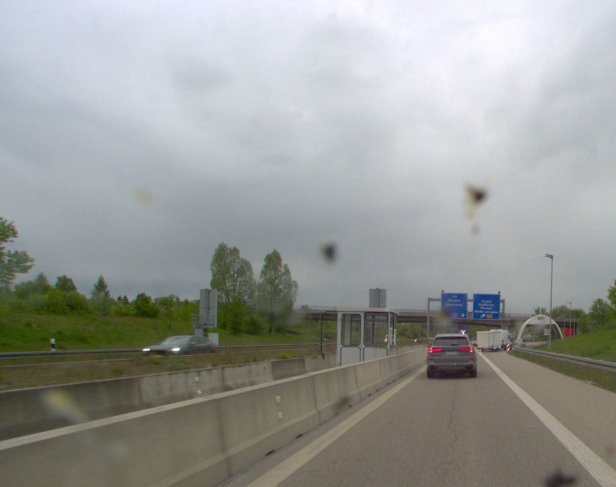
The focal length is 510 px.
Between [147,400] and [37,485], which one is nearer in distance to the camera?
[37,485]

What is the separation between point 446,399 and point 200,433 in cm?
796

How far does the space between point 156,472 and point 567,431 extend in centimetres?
579

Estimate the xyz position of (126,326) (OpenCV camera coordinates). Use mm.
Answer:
(-16528, 8284, 55932)

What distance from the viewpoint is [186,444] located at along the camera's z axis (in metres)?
5.27

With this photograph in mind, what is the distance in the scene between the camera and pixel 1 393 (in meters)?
8.60

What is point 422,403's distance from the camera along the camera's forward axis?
37.1 ft

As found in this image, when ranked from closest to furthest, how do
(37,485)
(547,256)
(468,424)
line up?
(37,485)
(468,424)
(547,256)

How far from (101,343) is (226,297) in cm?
4319

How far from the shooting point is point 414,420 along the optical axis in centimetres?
900

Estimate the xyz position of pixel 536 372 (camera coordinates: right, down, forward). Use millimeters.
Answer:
(9761, 5338, 19989)

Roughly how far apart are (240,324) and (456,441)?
69.7 metres

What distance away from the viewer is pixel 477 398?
11747 millimetres

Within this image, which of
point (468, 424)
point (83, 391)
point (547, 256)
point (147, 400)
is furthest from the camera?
point (547, 256)

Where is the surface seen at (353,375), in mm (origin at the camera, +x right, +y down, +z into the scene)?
(1086, 3100, 12205)

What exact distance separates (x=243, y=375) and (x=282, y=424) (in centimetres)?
855

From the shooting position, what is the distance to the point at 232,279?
286 feet

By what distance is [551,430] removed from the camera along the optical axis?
7.13 m

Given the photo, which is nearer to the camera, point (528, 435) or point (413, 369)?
point (528, 435)

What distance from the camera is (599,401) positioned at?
32.6ft

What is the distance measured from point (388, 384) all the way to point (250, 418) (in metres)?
10.6

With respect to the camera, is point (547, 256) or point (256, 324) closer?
point (547, 256)

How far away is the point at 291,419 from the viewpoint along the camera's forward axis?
7.93 metres
